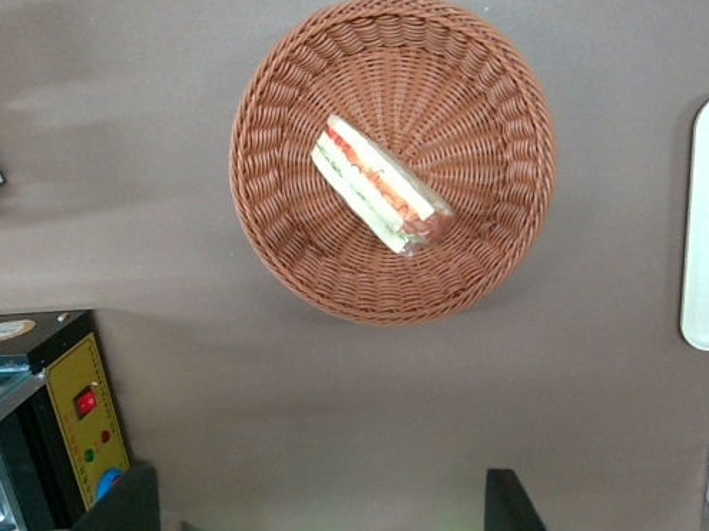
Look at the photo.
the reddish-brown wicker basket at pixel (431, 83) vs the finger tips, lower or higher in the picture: Higher
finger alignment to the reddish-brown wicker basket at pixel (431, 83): Right by 7.3 cm, then up by 19.0 cm
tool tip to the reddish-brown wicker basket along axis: 38.1 cm
